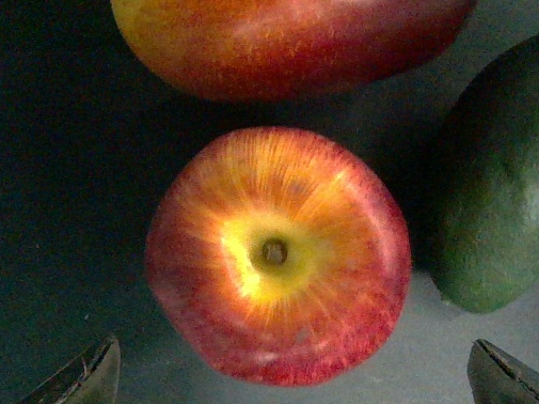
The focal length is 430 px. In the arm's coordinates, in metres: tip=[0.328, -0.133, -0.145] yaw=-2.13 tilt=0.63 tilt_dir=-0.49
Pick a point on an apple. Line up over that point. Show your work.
Apple: pixel (279, 253)
Spot straight below the gripper: (290, 349)
Offset right in the picture ≈ -0.003 m
Offset up in the picture ≈ 0.024 m
Picture right, in the arm's axes = (cos(yaw), sin(yaw)) = (cos(-2.13), sin(-2.13)) = (-0.531, -0.848)
Picture up, in the arm's axes = (-sin(yaw), cos(yaw)) = (0.848, -0.531)
Move = offset right × picture right + offset up × picture up = -0.003 × (-0.531, -0.848) + 0.024 × (0.848, -0.531) = (0.022, -0.010) m
Target = tip + move = (0.328, -0.133) + (0.022, -0.010) = (0.350, -0.143) m
Distance to move = √(0.022² + (-0.010)²) = 0.024 m
Lined up already (within 0.02 m)? 0.024 ≥ 0.02, so no
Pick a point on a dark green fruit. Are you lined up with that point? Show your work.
Dark green fruit: pixel (520, 177)
Spot straight below the gripper: (290, 349)
Offset right in the picture ≈ 0.065 m
Offset up in the picture ≈ 0.048 m
Picture right, in the arm's axes = (cos(yaw), sin(yaw)) = (cos(-2.13), sin(-2.13)) = (-0.531, -0.848)
Picture up, in the arm's axes = (-sin(yaw), cos(yaw)) = (0.848, -0.531)
Move = offset right × picture right + offset up × picture up = 0.065 × (-0.531, -0.848) + 0.048 × (0.848, -0.531) = (0.006, -0.081) m
Target = tip + move = (0.328, -0.133) + (0.006, -0.081) = (0.334, -0.214) m
Distance to move = √(0.006² + (-0.081)²) = 0.081 m
Lined up (within 0.02 m)? 0.081 ≥ 0.02, so no
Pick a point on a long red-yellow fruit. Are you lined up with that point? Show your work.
Long red-yellow fruit: pixel (290, 40)
Spot straight below the gripper: (290, 349)
Offset right in the picture ≈ -0.001 m
Offset up in the picture ≈ 0.079 m
Picture right, in the arm's axes = (cos(yaw), sin(yaw)) = (cos(-2.13), sin(-2.13)) = (-0.531, -0.848)
Picture up, in the arm's axes = (-sin(yaw), cos(yaw)) = (0.848, -0.531)
Move = offset right × picture right + offset up × picture up = -0.001 × (-0.531, -0.848) + 0.079 × (0.848, -0.531) = (0.068, -0.041) m
Target = tip + move = (0.328, -0.133) + (0.068, -0.041) = (0.396, -0.174) m
Distance to move = √(0.068² + (-0.041)²) = 0.079 m
Lined up (within 0.02 m)? 0.079 ≥ 0.02, so no
